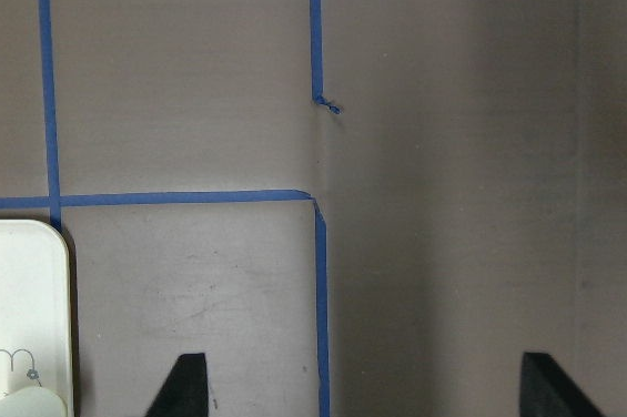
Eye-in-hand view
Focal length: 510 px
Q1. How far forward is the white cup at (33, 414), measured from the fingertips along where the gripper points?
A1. around 24.7 cm

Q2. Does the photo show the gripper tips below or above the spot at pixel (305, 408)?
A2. above

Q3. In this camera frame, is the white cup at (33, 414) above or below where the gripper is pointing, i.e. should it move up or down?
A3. down

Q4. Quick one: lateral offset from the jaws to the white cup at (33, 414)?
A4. left 26.0 cm

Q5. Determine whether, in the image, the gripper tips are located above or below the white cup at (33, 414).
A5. above

